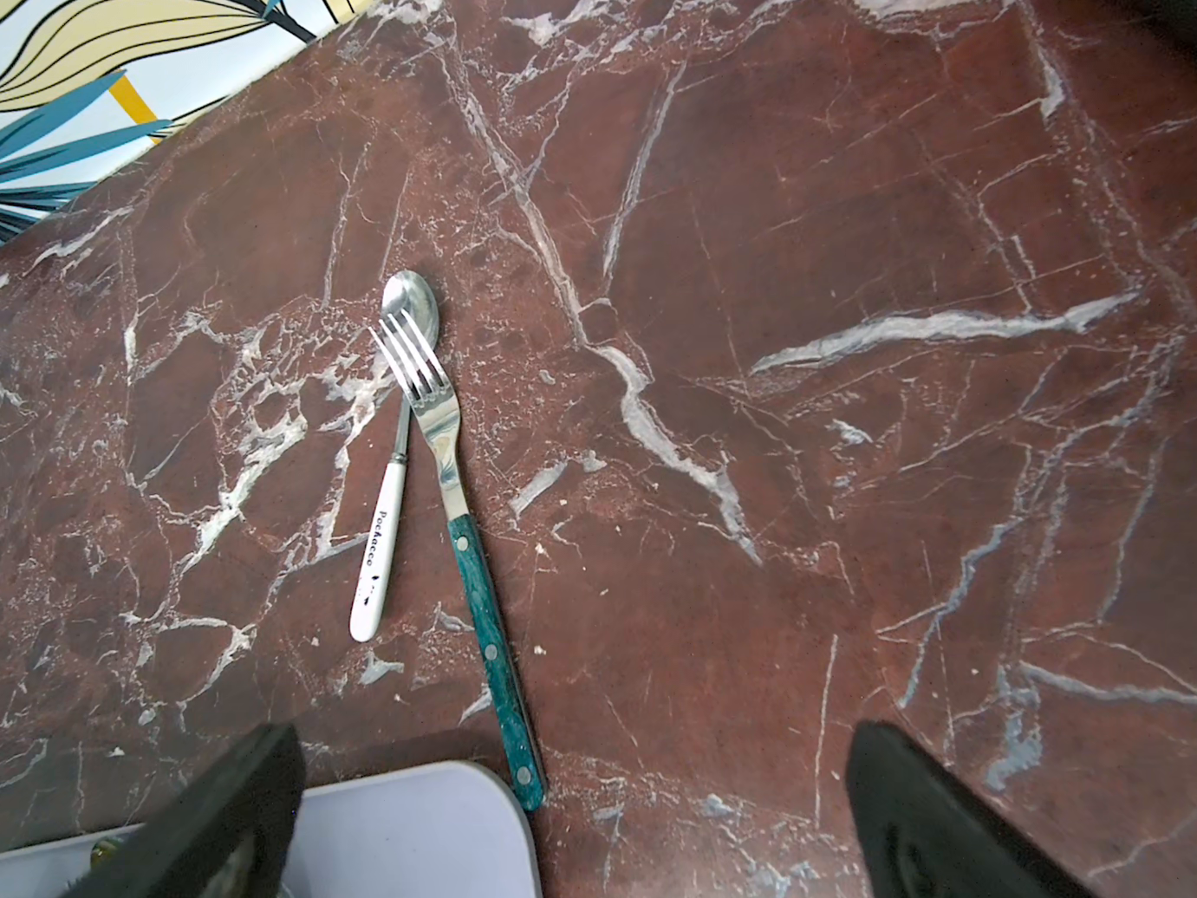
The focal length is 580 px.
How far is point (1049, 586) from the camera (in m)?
0.20
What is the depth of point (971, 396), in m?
0.22
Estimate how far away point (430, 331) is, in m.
0.31
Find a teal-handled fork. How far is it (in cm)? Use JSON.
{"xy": [406, 350], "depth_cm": 30.1}
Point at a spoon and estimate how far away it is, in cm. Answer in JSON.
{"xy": [406, 296], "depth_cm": 30.8}
